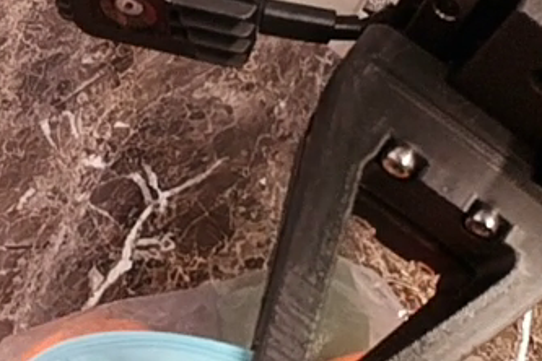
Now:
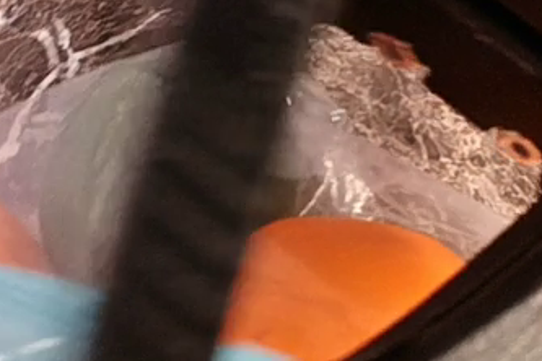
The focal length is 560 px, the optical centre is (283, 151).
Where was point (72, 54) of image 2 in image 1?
[161, 193]
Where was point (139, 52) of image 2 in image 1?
[210, 194]
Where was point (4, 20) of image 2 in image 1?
[103, 164]
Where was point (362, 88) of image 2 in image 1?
hidden
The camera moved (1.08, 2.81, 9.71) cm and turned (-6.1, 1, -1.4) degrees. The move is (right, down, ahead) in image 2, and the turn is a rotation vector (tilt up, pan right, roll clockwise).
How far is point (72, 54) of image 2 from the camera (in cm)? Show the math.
Match in image 1: (161, 193)
Lens distortion: too large to triangulate
Depth ~ 21.3 cm
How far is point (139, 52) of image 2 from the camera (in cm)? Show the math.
Match in image 1: (210, 194)
Lens distortion: too large to triangulate
Depth ~ 21.6 cm
